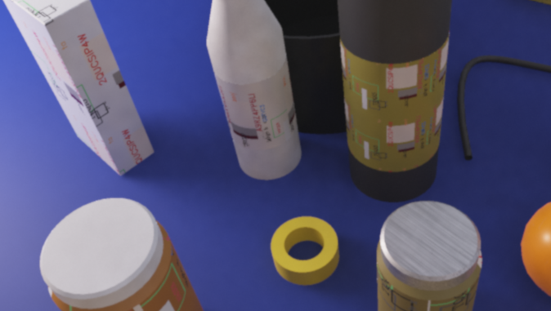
### Guess how far the jar at (427, 275) is from the lens. [centimeters] Tell me briefly.
It's 34.8 centimeters away.

### hey which is further back, the box at (78, 67) or the point at (161, 5)
Tell me briefly.
The farther one is the point at (161, 5).

### Measure how far the jar at (427, 275) and the box at (78, 67) are from each other. [centimeters] Tell me briefly.
Looks like 32.0 centimeters.

### Which one's nearer, the point at (137, 223) or the point at (281, 133)? Tell me briefly.
The point at (137, 223) is nearer the lens.

### Tell me how far into the scene the point at (434, 106) sits, measured from the camera. [centimeters] Tell me briefly.
I'd estimate 44.4 centimeters.

### Which is further off, the point at (292, 130) or the point at (468, 219)? Tell me briefly.
That's the point at (292, 130).

